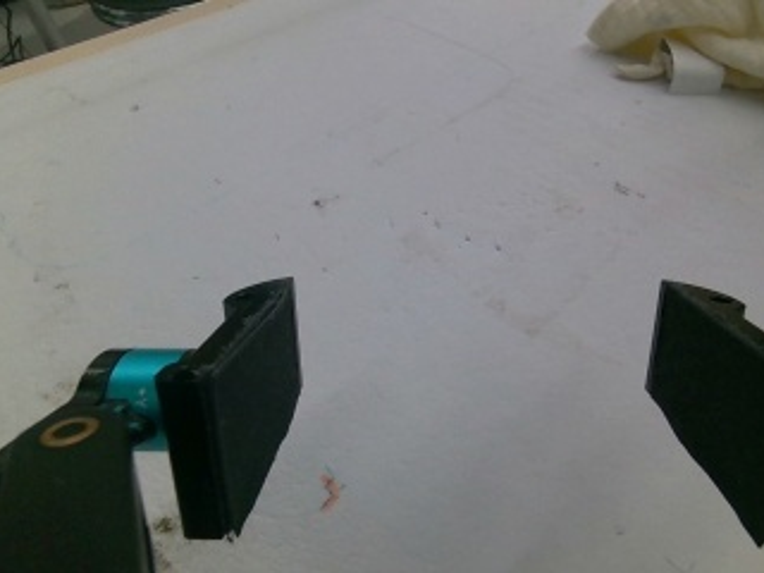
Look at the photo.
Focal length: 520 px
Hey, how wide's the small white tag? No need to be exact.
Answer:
30mm
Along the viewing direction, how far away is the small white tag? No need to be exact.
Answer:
305mm
